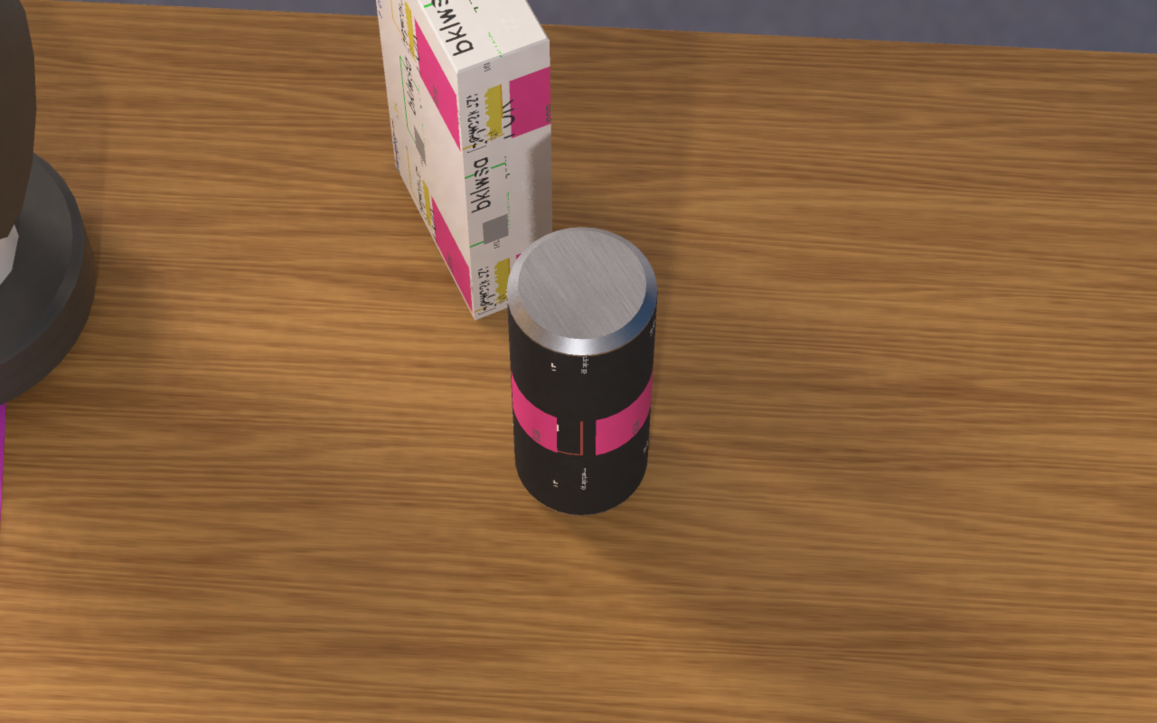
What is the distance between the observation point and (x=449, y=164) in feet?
2.907

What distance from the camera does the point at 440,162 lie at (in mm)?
901

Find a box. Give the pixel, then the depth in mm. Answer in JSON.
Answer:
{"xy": [472, 132], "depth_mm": 847}

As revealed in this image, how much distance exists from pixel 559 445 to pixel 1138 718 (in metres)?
0.242

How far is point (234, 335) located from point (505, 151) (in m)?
0.161

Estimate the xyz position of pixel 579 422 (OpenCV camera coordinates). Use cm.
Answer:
(0.0, 2.2, 84.4)

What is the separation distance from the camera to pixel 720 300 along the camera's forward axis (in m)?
0.965

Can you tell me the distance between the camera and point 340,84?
1.021m

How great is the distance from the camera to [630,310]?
2.645ft

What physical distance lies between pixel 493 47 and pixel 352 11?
50.5 cm

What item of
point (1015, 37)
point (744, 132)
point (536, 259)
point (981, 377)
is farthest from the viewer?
point (1015, 37)

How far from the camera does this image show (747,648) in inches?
34.94

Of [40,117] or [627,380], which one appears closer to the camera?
[627,380]

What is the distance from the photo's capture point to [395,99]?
94.2 centimetres

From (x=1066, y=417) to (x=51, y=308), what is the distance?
1.346 feet

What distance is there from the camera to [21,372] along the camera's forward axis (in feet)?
3.039

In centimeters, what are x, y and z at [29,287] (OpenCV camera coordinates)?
(-22.0, -2.9, 92.6)
